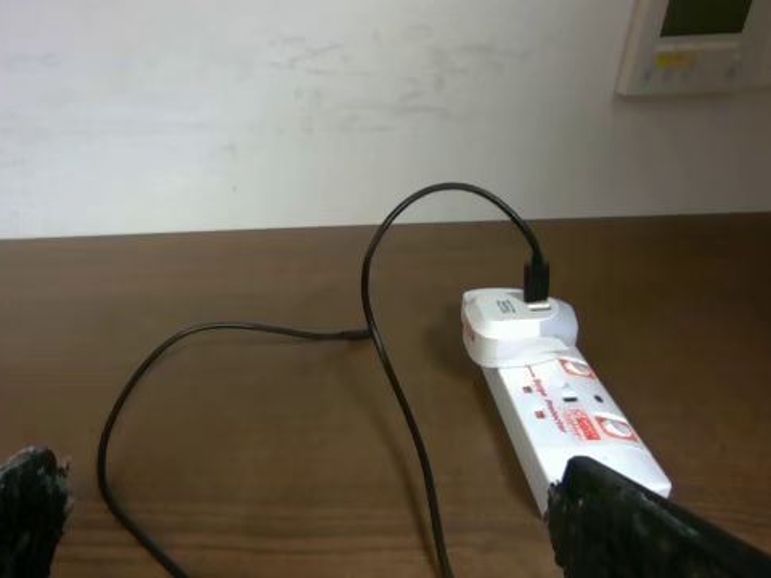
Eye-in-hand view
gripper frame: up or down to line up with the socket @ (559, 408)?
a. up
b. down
b.
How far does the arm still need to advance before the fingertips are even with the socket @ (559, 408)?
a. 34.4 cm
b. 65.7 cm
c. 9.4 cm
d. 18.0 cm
d.
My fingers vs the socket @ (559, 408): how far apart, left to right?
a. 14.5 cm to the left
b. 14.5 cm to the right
b.
